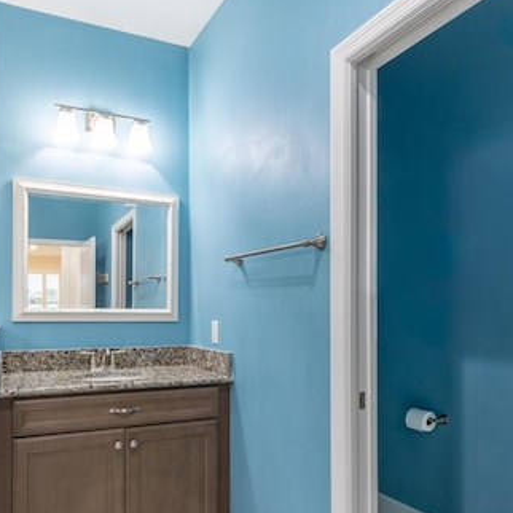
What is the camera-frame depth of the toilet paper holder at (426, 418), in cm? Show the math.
Edge pixels: (405, 413), (447, 424)
Real size across the view ~ 20.1 cm
Size in the image = sqrt((447 - 405)**2 + (424 - 413)**2) = 43 px
Focal length ~ 470 px
Depth = focal length * real size / size in the image = 470 * 20.1 / 43 = 219.7 cm
